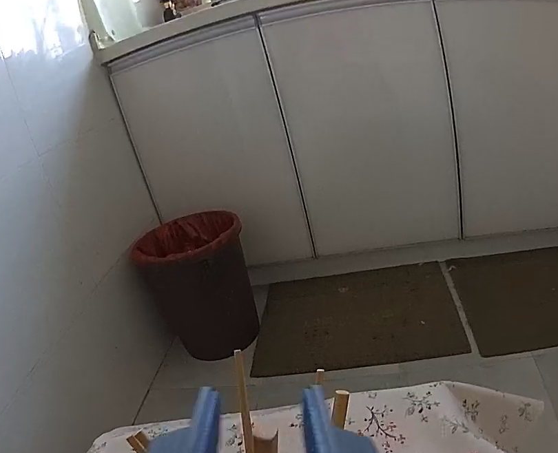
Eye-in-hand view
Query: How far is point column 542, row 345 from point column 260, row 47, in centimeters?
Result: Approximately 91.1 centimeters.
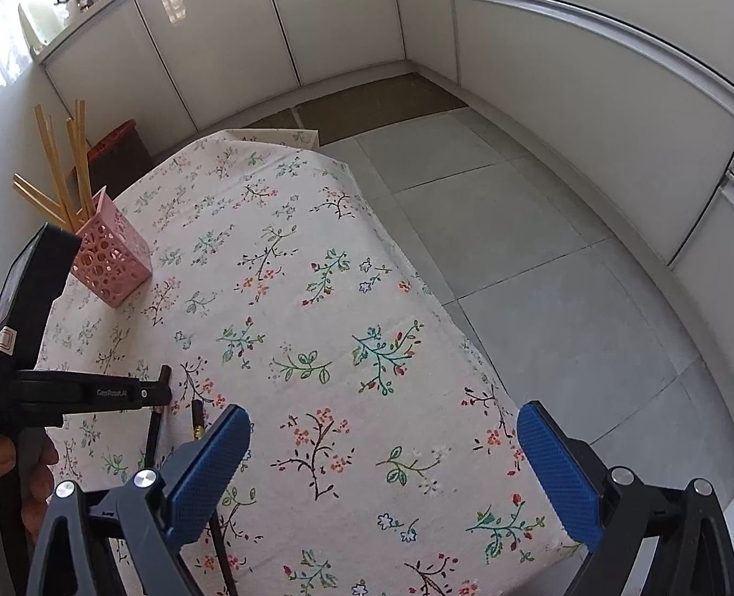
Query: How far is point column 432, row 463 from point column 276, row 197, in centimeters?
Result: Approximately 28.6 centimeters.
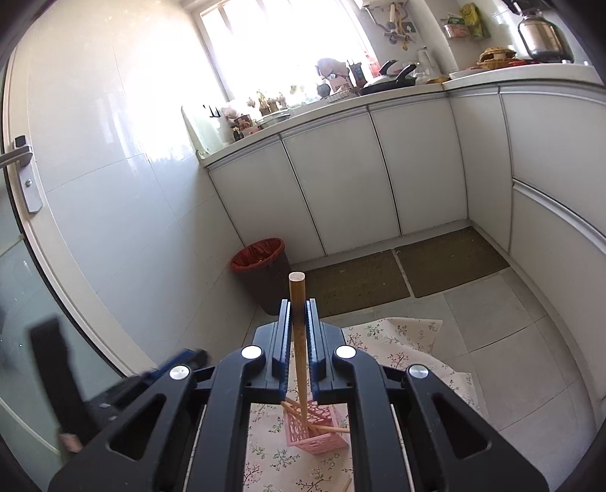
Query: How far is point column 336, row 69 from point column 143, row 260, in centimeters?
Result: Approximately 131.7 centimeters.
